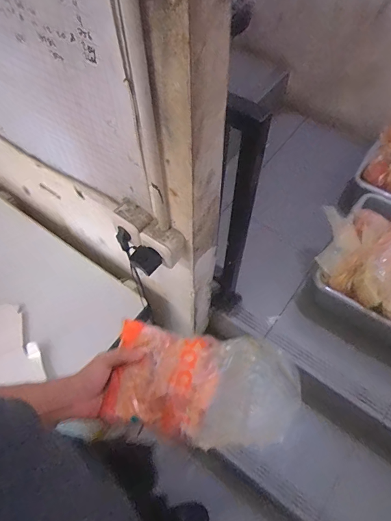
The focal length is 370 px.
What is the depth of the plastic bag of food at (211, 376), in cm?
54.3
